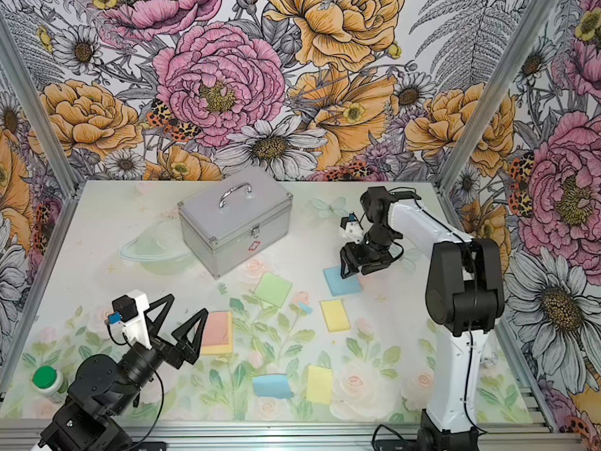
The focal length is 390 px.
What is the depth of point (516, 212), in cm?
95.8
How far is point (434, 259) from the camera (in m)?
0.592
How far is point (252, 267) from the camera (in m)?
1.049
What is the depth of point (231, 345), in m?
0.902
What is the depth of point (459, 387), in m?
0.620
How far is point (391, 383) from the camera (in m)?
0.856
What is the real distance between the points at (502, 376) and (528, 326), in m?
0.149
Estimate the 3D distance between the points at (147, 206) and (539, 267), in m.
1.017
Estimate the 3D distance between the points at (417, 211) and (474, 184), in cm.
56.3
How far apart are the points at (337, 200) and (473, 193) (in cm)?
38.3
